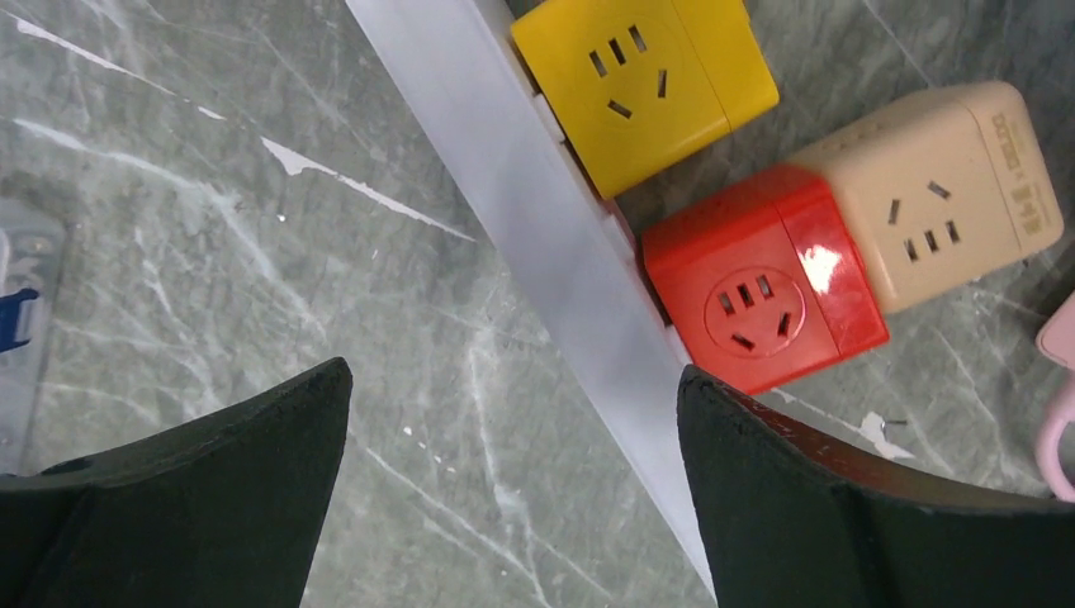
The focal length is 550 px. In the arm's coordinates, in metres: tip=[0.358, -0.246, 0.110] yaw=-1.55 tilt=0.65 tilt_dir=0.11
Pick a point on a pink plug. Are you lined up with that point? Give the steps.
Pink plug: pixel (1057, 332)
Going straight down, the gripper lands at: (539, 293)
Gap right in the image ≈ 0.210 m
Gap up in the image ≈ -0.007 m
Image right, in the arm's axes = (cos(yaw), sin(yaw)) = (cos(-1.55), sin(-1.55)) = (0.021, -1.000)
Image up, in the arm's axes = (-sin(yaw), cos(yaw)) = (1.000, 0.021)
Move = gap right * image right + gap up * image up = 0.210 * (0.021, -1.000) + (-0.007) * (1.000, 0.021) = (-0.003, -0.210) m
New position = tip + move = (0.358, -0.246) + (-0.003, -0.210) = (0.355, -0.456) m
Distance to move = sqrt((-0.003)^2 + (-0.210)^2) = 0.210 m
Lined up (within 0.02 m)? 0.210 >= 0.02, so no
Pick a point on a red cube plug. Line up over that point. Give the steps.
Red cube plug: pixel (756, 269)
Going straight down, the gripper lands at: (539, 293)
Gap right in the image ≈ 0.072 m
Gap up in the image ≈ 0.025 m
Image right, in the arm's axes = (cos(yaw), sin(yaw)) = (cos(-1.55), sin(-1.55)) = (0.021, -1.000)
Image up, in the arm's axes = (-sin(yaw), cos(yaw)) = (1.000, 0.021)
Move = gap right * image right + gap up * image up = 0.072 * (0.021, -1.000) + 0.025 * (1.000, 0.021) = (0.027, -0.071) m
New position = tip + move = (0.358, -0.246) + (0.027, -0.071) = (0.385, -0.317) m
Distance to move = sqrt(0.027^2 + (-0.071)^2) = 0.076 m
Already lined up (within 0.02 m)? 0.076 >= 0.02, so no
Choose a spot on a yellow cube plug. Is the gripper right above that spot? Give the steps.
Yellow cube plug: pixel (647, 66)
Going straight down, the gripper lands at: (539, 293)
Gap right in the image ≈ 0.035 m
Gap up in the image ≈ 0.082 m
Image right, in the arm's axes = (cos(yaw), sin(yaw)) = (cos(-1.55), sin(-1.55)) = (0.021, -1.000)
Image up, in the arm's axes = (-sin(yaw), cos(yaw)) = (1.000, 0.021)
Move = gap right * image right + gap up * image up = 0.035 * (0.021, -1.000) + 0.082 * (1.000, 0.021) = (0.083, -0.033) m
New position = tip + move = (0.358, -0.246) + (0.083, -0.033) = (0.441, -0.279) m
Distance to move = sqrt(0.083^2 + (-0.033)^2) = 0.089 m
Lined up (within 0.02 m)? 0.089 >= 0.02, so no
